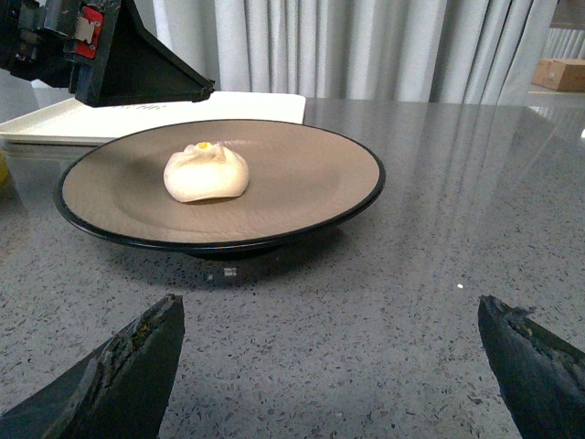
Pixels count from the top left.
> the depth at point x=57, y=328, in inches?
I'd say 7.4 inches.
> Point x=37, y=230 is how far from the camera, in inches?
Its depth is about 10.7 inches.
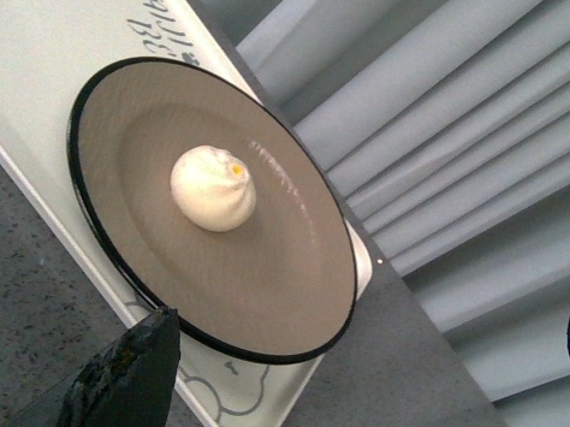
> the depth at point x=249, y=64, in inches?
I'd say 20.7 inches.
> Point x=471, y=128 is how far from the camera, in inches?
Its depth is about 17.4 inches.
